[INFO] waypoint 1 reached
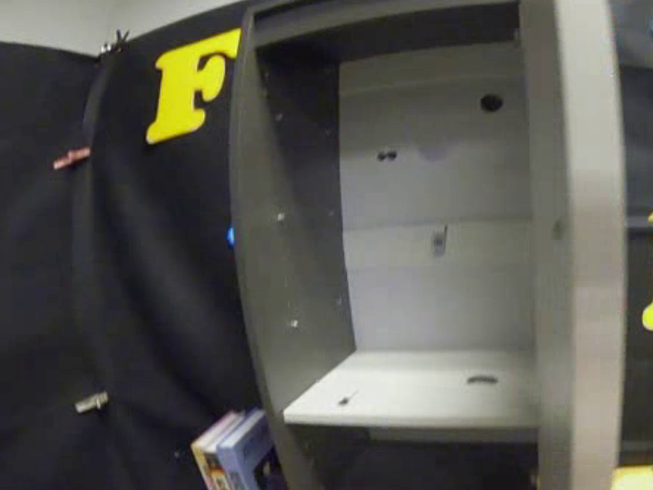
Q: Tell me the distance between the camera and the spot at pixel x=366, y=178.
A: 79.2 centimeters
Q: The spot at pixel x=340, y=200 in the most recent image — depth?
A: 80.8 centimeters
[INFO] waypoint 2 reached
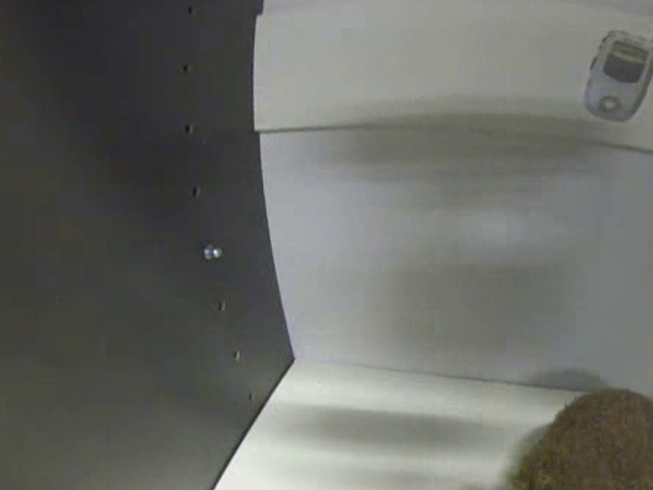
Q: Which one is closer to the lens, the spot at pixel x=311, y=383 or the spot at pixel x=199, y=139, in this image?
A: the spot at pixel x=199, y=139
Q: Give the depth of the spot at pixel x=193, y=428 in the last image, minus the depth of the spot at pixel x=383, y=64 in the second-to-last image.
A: -57.6 centimeters
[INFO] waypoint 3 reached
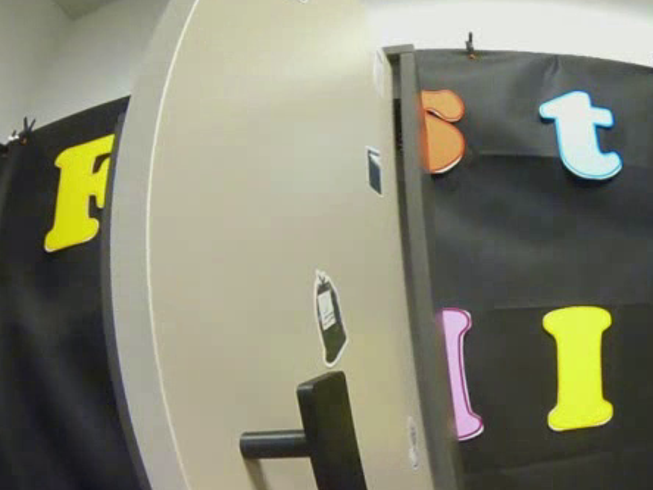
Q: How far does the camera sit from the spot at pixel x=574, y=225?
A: 102.9 centimeters
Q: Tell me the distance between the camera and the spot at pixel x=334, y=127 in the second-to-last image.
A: 22.0 centimeters
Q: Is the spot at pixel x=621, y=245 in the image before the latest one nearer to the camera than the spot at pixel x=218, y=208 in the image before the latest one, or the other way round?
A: the spot at pixel x=621, y=245 in the image before the latest one
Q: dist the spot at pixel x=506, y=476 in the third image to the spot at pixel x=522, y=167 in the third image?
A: 85.9 centimeters
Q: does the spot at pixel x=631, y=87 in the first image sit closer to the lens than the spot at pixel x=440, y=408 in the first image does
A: no
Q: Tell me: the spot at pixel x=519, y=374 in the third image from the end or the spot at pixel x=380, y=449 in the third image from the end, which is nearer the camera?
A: the spot at pixel x=519, y=374 in the third image from the end
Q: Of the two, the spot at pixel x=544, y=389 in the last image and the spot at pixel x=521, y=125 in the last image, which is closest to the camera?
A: the spot at pixel x=544, y=389 in the last image
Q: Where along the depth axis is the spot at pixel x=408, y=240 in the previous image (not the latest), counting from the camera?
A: 23.0 centimeters
